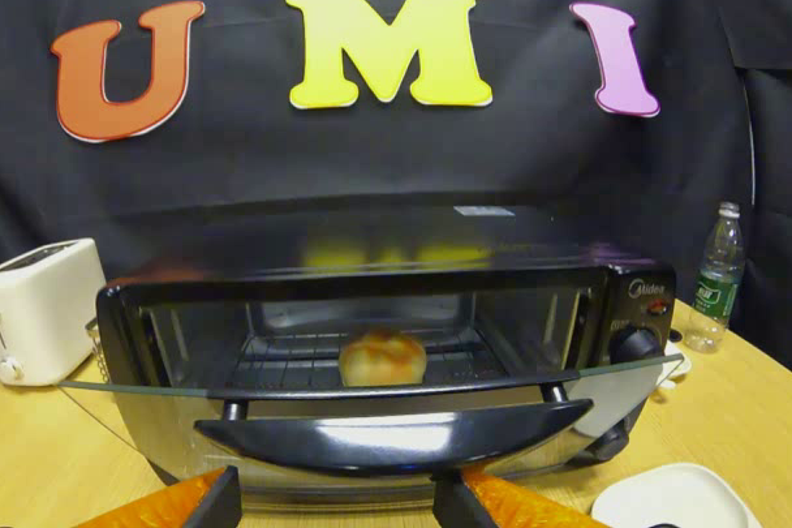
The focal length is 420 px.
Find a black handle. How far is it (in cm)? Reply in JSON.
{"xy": [392, 438], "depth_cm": 11.2}
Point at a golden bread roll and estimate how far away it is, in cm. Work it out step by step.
Location: (383, 357)
Opposite edges: (339, 358), (426, 358)
Size in the image = 426 − 339 = 87 px
Physical size ≈ 6.2 cm
Distance from the camera = focal length × physical size / size in the image = 420 × 6.2 / 87 = 29.9 cm
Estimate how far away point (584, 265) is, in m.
0.18
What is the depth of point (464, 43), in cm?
53.5
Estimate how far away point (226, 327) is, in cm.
34.3
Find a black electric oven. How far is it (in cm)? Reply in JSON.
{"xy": [638, 304], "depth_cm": 18.1}
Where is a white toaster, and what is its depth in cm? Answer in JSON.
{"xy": [34, 310], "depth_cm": 36.4}
